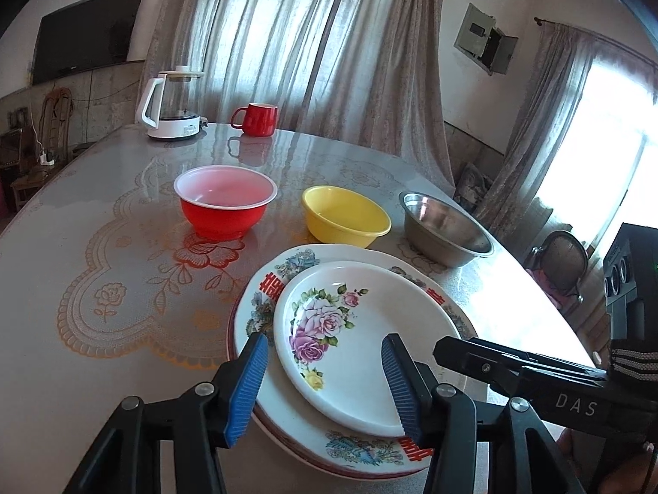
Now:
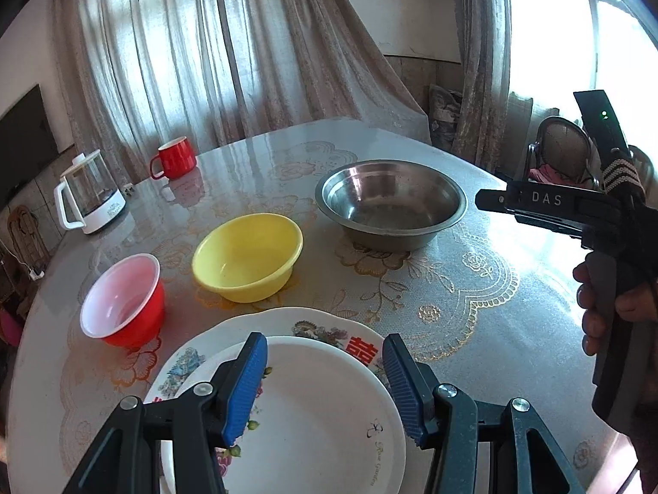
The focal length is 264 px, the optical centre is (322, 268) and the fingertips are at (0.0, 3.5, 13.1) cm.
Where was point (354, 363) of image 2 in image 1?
[434, 303]
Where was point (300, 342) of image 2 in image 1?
[398, 278]
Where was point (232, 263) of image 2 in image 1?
[326, 214]
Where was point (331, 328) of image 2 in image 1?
[416, 278]
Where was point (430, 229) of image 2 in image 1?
[473, 254]
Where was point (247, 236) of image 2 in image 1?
[345, 202]
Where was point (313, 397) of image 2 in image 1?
[397, 319]
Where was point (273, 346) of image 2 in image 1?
[378, 274]
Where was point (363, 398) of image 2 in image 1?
[434, 328]
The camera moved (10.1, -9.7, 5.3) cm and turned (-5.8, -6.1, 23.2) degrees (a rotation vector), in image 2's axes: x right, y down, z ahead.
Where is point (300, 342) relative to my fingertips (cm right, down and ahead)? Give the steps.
Same point in image 1: (398, 278)
Lens distortion: small
Corrected for the turn = (398, 278) rotated by (5.8, 6.1, -23.2) degrees = (422, 214)
Parallax in y = 214 - 342 = -128 px
Pixels from centre = 214 - 268 = -54 px
Depth = (focal length · move down - pixels from centre · move ahead) / parallax = (264 · (-9.7) - (-54) · 5.3) / (-128) = (-2560.8 - (-286.2)) / (-128) = -2274.6 / (-128) = 17.8 cm
Right of the camera = (x - centre x) · depth / focal length = (300 - 322) · 17.8 / 264 = -1.5 cm
Down from the camera = (y - centre y) · depth / focal length = (342 - 268) · 17.8 / 264 = 5.0 cm
Offset = (right, down, depth) - fingertips = (-1.5, 5.0, 17.8) - (0.0, 3.5, 13.1) = (-1.5, 1.5, 4.7) cm
Between the fingers? no
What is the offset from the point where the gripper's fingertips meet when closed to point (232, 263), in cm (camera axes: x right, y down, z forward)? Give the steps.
Same point in image 1: (326, 214)
Lens distortion: small
Corrected for the turn = (326, 214) rotated by (5.8, 6.1, -23.2) degrees = (326, 183)
Parallax in x = 326 - 232 = 94 px
Pixels from centre = 326 - 322 = 4 px
Depth = (focal length · move right - pixels from centre · move ahead) / parallax = (264 · 10.1 - 4 · 5.3) / 94 = (2666.4 - 21.2) / 94 = 2645.2 / 94 = 28.1 cm
Right of the camera ≈ -10.1 cm
Down from the camera ≈ -0.5 cm
Offset = (right, down, depth) - fingertips = (-10.1, -0.5, 28.1) - (0.0, 3.5, 13.1) = (-10.1, -4.0, 15.0) cm
Between the fingers? no
